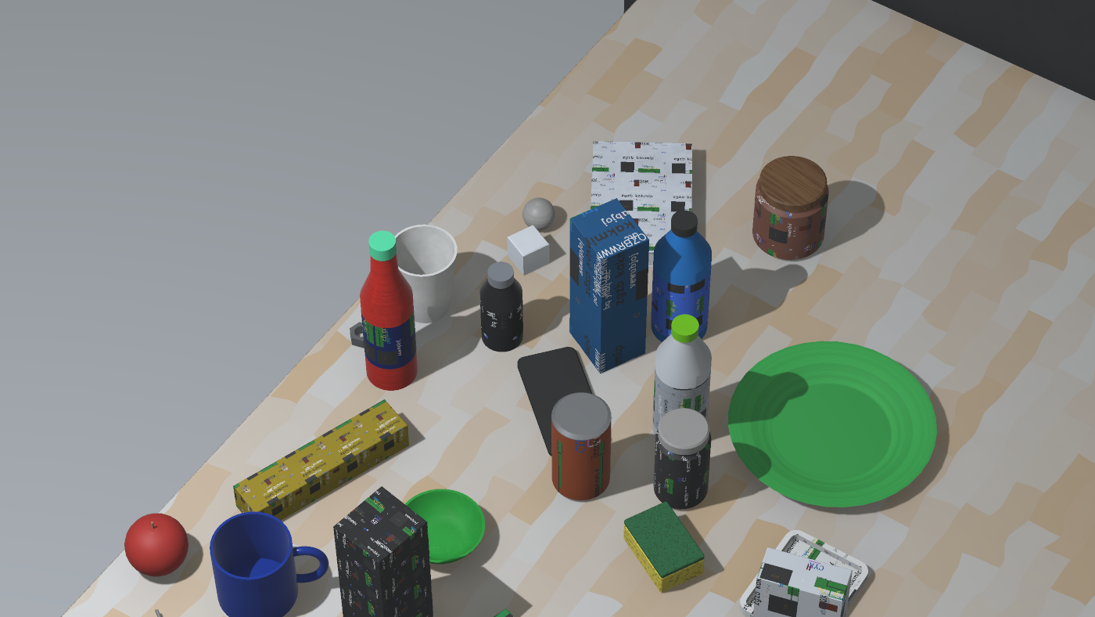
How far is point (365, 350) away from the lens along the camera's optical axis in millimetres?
3242

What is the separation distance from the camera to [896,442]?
321.3 cm

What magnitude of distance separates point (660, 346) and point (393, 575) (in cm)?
42.5

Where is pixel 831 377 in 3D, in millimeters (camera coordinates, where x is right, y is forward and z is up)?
(330, 3273, -81)

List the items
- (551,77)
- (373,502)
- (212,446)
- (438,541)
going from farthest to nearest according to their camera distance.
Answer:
1. (551,77)
2. (212,446)
3. (438,541)
4. (373,502)

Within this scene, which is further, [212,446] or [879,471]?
[212,446]

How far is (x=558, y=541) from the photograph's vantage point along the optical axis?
3.13 metres

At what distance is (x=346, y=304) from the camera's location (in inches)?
174.33

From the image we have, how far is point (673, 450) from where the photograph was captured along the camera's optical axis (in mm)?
3079

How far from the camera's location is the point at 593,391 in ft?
10.72

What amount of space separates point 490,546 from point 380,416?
0.656 feet

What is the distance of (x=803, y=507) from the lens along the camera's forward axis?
3.16 metres

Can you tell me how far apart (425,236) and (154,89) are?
153.5 centimetres

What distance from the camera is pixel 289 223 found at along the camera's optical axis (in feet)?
14.88

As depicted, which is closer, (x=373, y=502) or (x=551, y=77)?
(x=373, y=502)

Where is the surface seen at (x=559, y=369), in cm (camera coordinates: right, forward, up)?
(1.4, 327.9, -7.2)

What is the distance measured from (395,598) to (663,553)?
315 millimetres

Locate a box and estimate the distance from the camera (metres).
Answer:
(324, 463), 3.156 metres
